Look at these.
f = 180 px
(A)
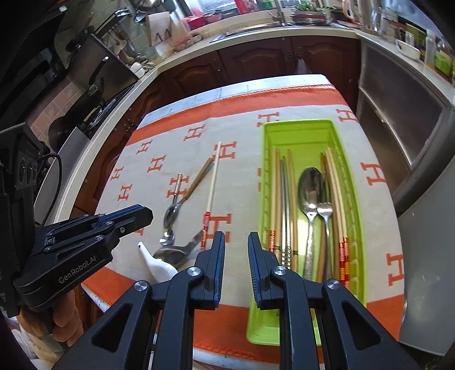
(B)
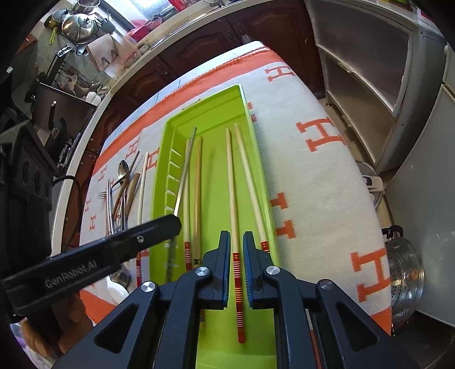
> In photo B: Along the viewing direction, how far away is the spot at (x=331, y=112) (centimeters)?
83 cm
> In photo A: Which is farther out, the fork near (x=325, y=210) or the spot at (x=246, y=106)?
The spot at (x=246, y=106)
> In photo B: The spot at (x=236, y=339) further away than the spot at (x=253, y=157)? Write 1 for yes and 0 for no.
0
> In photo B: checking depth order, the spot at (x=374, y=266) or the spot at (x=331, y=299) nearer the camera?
The spot at (x=331, y=299)
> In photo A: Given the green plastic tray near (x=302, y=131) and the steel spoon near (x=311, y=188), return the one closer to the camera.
The steel spoon
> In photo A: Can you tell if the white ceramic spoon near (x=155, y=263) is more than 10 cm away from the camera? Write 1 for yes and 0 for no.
1
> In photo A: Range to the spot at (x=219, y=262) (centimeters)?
9 cm
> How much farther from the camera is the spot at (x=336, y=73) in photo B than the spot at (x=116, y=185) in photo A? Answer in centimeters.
19 cm
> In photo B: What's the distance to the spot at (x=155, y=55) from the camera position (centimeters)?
57 cm
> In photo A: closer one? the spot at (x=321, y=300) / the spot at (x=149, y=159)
The spot at (x=321, y=300)
